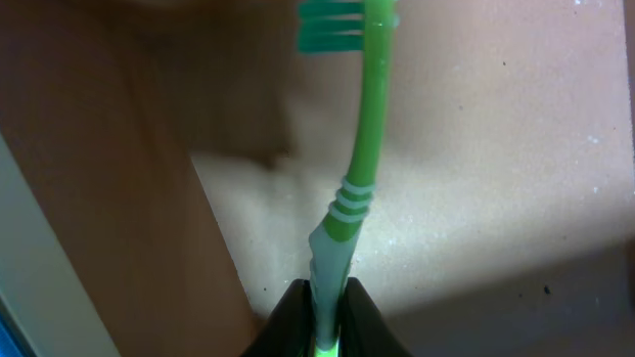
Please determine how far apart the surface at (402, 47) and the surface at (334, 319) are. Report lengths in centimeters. 10.1 centimeters
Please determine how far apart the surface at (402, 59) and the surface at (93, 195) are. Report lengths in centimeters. 11.2 centimeters
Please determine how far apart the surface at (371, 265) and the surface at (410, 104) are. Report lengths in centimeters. 7.2 centimeters
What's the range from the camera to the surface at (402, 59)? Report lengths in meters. 0.129 meters
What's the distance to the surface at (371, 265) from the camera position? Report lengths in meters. 0.151 meters
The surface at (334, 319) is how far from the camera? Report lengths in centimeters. 8.4 centimeters
